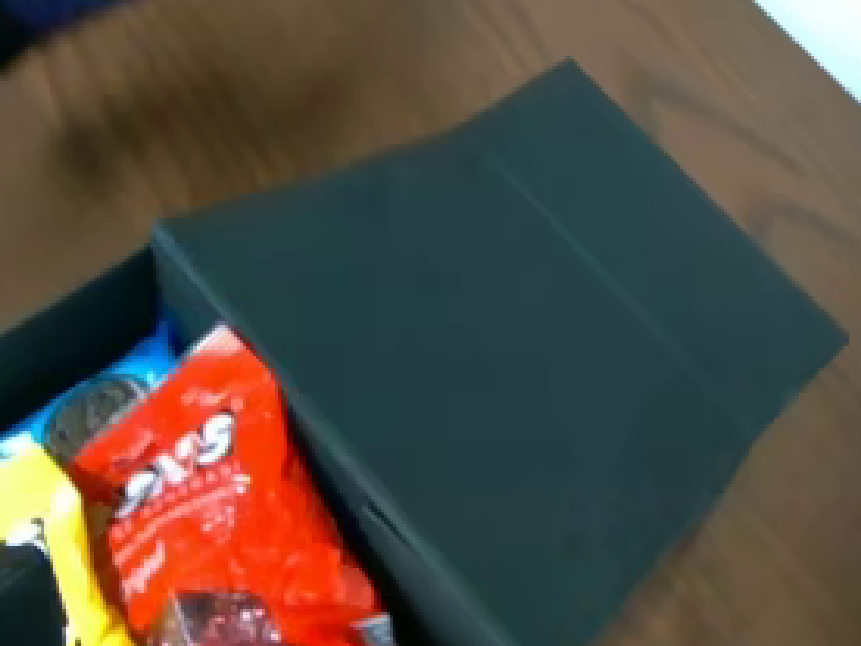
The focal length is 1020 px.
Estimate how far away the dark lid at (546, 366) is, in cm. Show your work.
Real size ~ 19.6 cm
Opposite edges: (350, 170), (698, 519)
Apparent size = sqrt((698 - 350)**2 + (519 - 170)**2) = 493 px
Depth = focal length * real size / apparent size = 1020 * 19.6 / 493 = 40.6 cm
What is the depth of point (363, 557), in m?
0.336
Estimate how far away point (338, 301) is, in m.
0.363
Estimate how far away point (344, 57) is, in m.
0.497
